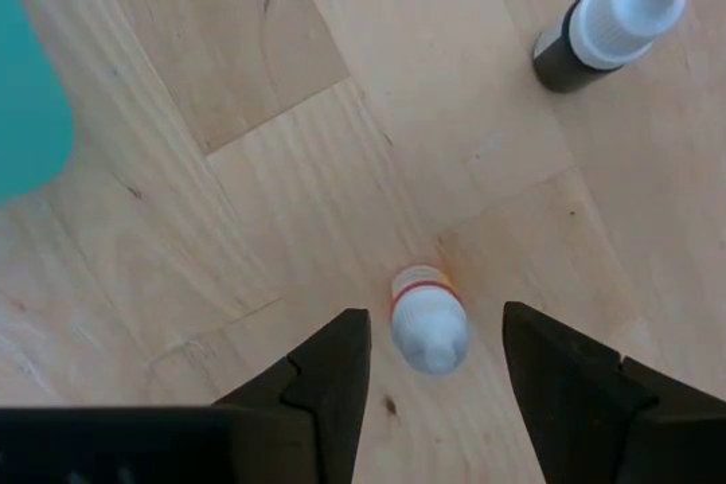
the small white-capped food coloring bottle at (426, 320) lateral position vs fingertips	left 0.4 cm
